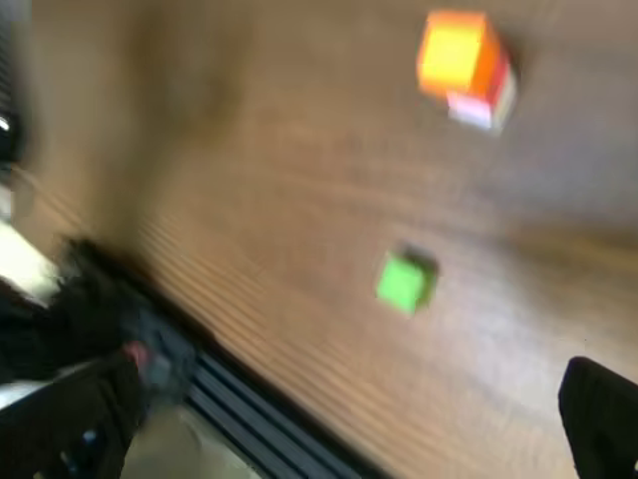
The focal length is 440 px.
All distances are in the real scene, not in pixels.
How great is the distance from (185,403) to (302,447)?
0.434 feet

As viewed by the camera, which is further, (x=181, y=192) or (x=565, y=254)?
(x=181, y=192)

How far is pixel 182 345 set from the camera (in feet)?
1.28

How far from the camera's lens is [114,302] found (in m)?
0.41

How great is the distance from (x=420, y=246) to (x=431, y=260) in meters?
0.01

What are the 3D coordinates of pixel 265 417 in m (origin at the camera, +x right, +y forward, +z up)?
(-0.042, 0.345, -0.140)

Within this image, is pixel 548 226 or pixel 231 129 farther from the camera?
pixel 231 129

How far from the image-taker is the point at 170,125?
1.371 feet

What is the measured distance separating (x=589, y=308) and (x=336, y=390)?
17.8 centimetres

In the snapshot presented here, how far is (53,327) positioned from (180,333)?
0.10 meters

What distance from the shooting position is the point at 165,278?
42.7 cm

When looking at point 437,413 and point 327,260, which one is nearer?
point 437,413

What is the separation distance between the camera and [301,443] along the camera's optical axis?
0.33 m

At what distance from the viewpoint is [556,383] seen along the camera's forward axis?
23.4cm

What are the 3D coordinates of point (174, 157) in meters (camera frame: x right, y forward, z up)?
(-0.133, 0.415, 0.076)

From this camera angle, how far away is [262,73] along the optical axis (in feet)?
1.16

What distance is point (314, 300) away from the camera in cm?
32.8
